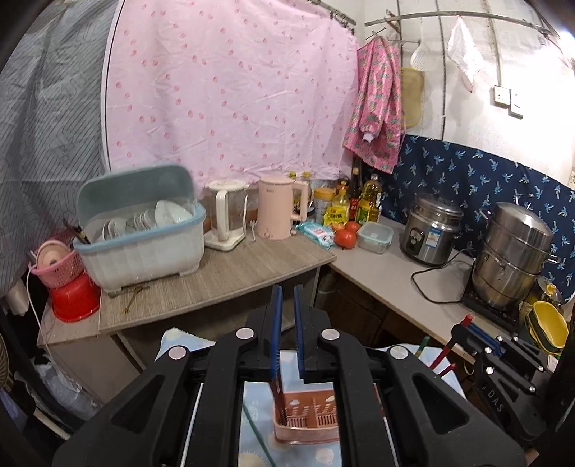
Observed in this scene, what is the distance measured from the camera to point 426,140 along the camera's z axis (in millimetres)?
899

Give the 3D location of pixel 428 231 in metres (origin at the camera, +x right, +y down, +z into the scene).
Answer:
(0.553, -0.007, 0.742)

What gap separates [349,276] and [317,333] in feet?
2.31

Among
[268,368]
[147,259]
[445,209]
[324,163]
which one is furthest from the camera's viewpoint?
[324,163]

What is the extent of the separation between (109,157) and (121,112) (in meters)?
0.16

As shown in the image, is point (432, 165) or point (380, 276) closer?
point (380, 276)

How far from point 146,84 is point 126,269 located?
600 millimetres

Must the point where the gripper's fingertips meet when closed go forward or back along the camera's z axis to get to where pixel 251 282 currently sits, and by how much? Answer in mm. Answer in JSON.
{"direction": "forward", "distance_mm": 507}

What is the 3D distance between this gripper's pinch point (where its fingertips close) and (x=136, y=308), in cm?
55.7

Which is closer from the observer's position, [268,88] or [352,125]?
[268,88]

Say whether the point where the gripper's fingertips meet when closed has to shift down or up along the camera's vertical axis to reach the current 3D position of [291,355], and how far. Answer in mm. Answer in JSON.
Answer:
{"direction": "down", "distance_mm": 245}

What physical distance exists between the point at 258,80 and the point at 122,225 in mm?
743

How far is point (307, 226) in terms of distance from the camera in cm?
98.6

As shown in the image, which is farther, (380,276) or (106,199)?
(380,276)

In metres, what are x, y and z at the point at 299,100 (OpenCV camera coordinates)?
(0.054, -0.613, 0.885)

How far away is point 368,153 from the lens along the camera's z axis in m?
1.11

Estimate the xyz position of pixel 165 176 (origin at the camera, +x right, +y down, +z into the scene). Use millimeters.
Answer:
(-391, -182, 617)

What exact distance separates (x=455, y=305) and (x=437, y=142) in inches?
30.47

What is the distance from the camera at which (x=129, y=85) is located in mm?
466

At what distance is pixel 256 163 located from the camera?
0.90m

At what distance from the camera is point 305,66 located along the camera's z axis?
0.82m

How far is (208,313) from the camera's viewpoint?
0.92m

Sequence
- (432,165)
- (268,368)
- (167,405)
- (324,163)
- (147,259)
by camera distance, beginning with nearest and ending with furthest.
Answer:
(167,405) < (268,368) < (147,259) < (432,165) < (324,163)

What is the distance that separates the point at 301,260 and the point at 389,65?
109.4 centimetres

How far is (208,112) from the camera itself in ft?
2.22

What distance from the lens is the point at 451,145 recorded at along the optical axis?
79.4 centimetres

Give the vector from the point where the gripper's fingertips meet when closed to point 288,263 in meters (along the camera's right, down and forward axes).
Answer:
(0.001, 0.066, 0.611)
